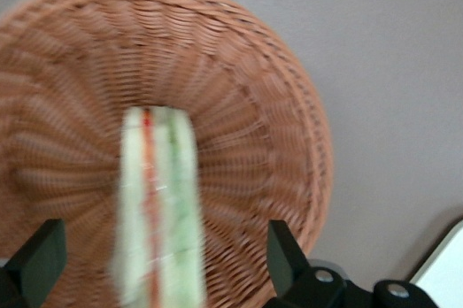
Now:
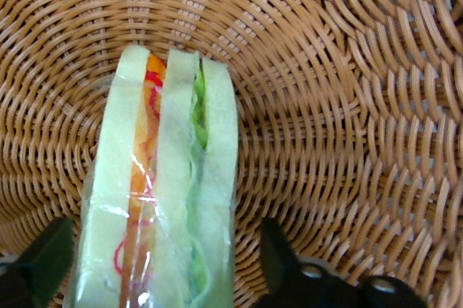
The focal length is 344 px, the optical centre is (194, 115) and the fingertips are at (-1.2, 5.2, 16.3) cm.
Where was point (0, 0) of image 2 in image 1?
[42, 93]
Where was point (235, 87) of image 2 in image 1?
[192, 121]
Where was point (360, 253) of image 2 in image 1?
[276, 203]
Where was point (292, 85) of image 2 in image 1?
[224, 116]
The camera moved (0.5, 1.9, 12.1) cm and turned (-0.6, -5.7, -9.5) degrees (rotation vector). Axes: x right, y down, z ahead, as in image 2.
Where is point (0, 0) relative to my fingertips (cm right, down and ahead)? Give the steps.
Same point in image 1: (42, 93)
Lens distortion: small
Corrected for the turn = (42, 93) rotated by (0.6, 5.7, 9.5) degrees = (87, 69)
Parallax in x = 87 - 0 = 87 px
Pixels from centre = 87 - 194 = -107 px
Depth = (focal length * move right - pixels from centre * move ahead) / parallax = (344 * 0.5 - (-107) * 12.1) / 87 = (172 - (-1294.7)) / 87 = 1466.7 / 87 = 16.9 cm
Right of the camera: about -9.7 cm
Down from the camera: about -5.7 cm
Offset = (right, down, depth) - fingertips = (-9.7, -5.7, 16.9) - (-1.2, 5.2, 16.3) = (-8.5, -10.9, 0.6) cm
Between the fingers? no
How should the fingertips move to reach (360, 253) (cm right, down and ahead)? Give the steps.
Same point in image 1: (276, 203)
Lens distortion: small
Corrected for the turn = (276, 203) rotated by (0.6, 5.7, 9.5) degrees = (297, 217)
Parallax in x = 297 - 360 = -63 px
Pixels from centre = 297 - 194 = 103 px
Depth = (focal length * move right - pixels from centre * move ahead) / parallax = (344 * 0.5 - 103 * 12.1) / (-63) = (172 - 1246.3) / (-63) = -1074.3 / (-63) = 17.1 cm
Right of the camera = (x - centre x) * depth / focal length = (360 - 194) * 17.1 / 344 = 8.3 cm
Down from the camera = (y - centre y) * depth / focal length = (253 - 115) * 17.1 / 344 = 6.9 cm
Offset = (right, down, depth) - fingertips = (8.3, 6.9, 17.1) - (-1.2, 5.2, 16.3) = (9.5, 1.7, 0.8) cm
Between the fingers? no
